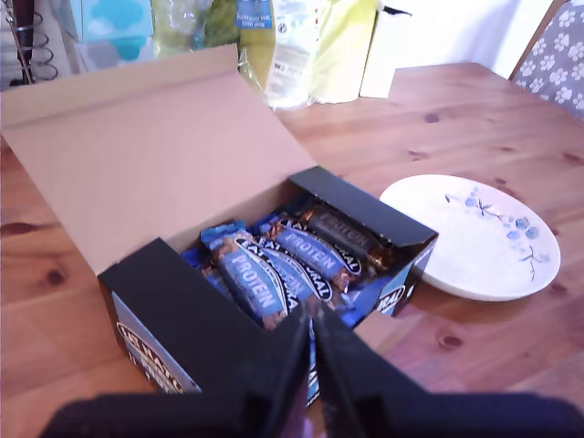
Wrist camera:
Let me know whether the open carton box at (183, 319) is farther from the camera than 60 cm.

No.

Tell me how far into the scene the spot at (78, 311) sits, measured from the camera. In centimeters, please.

36.3 cm.

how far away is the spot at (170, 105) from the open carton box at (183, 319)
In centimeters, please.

21.1 cm.

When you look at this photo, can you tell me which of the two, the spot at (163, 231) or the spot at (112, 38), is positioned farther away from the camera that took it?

The spot at (112, 38).

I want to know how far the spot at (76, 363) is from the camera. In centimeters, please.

32.8 cm.

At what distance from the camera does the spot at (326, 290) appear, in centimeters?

32.4 cm.

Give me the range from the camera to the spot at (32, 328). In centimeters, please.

34.6 cm.

